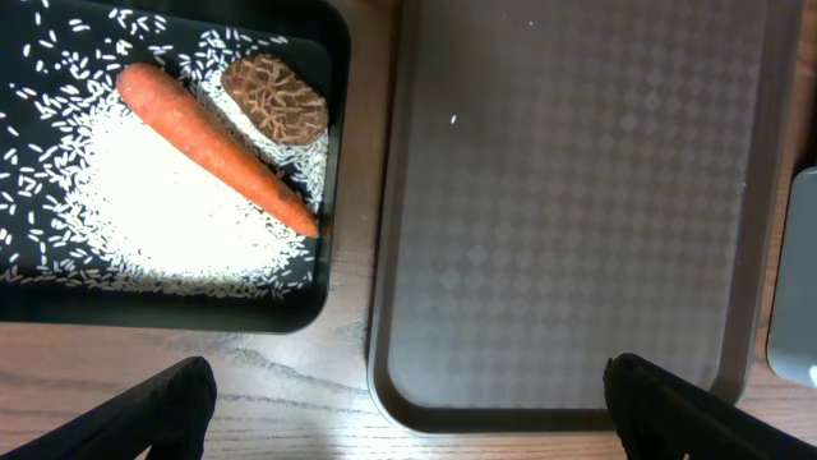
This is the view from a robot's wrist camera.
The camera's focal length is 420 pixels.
fingertips → the brown serving tray at [591, 110]: 0.269 m.
left-right and up-down from the gripper's centerline to the orange carrot at [160, 101]: Left by 0.135 m / up by 0.037 m.
end effector advance needed to reach the black tray at [148, 312]: 0.129 m.
remaining stroke from the fingertips to the orange carrot at [160, 101]: 0.157 m.
left or right from the gripper to the black tray at [148, 312]: Left.
